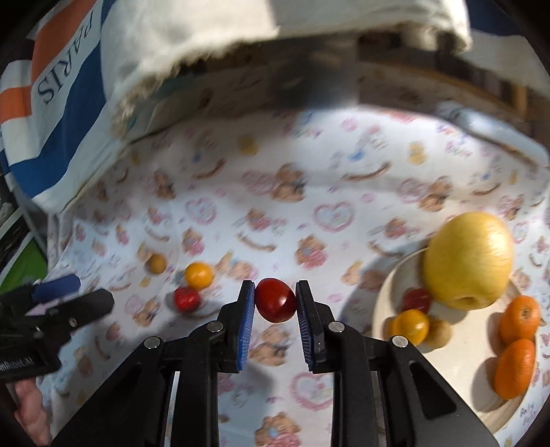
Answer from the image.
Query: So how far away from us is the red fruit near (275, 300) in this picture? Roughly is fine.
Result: 11 centimeters
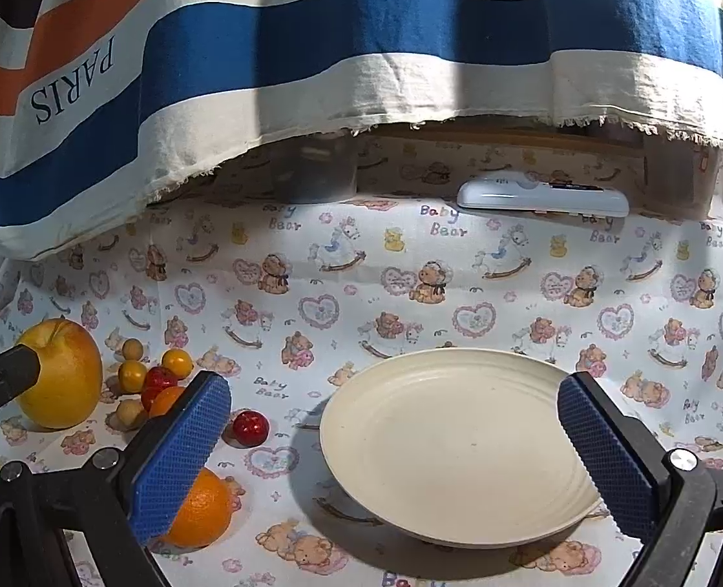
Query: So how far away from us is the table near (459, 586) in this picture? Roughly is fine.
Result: 15 centimeters
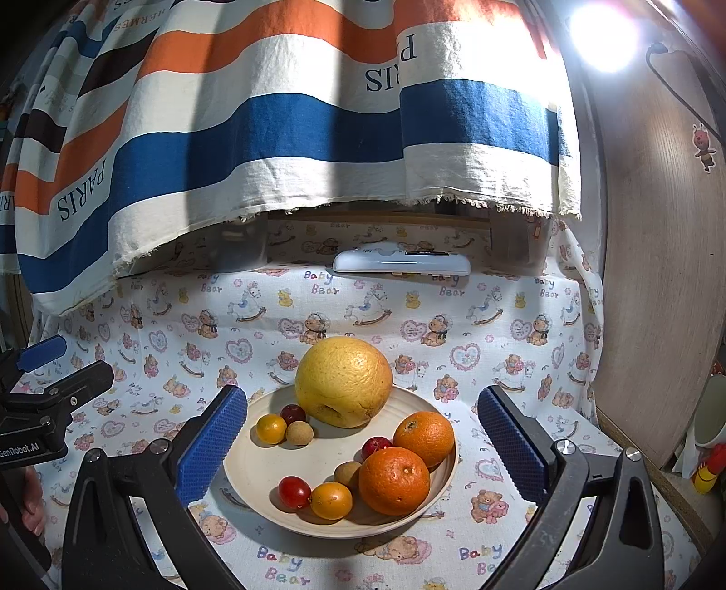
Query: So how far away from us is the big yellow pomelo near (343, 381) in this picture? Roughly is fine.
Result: 22 centimeters
